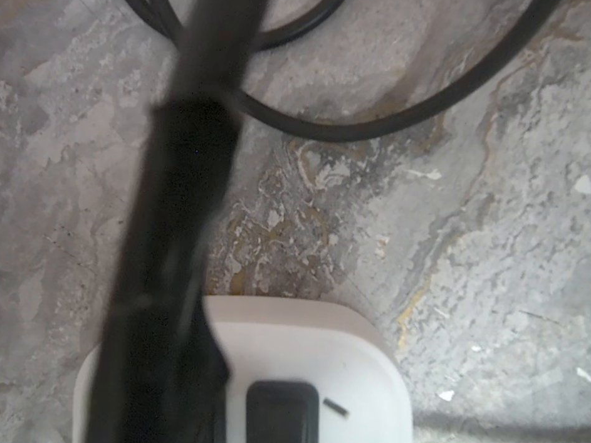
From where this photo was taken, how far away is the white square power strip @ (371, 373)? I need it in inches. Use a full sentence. The white square power strip @ (371, 373) is at a depth of 4.7 inches.
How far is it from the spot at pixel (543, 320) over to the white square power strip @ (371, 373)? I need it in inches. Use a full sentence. The spot at pixel (543, 320) and the white square power strip @ (371, 373) are 2.4 inches apart.
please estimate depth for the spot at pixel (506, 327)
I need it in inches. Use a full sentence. From the lens, the spot at pixel (506, 327) is about 5.4 inches away.
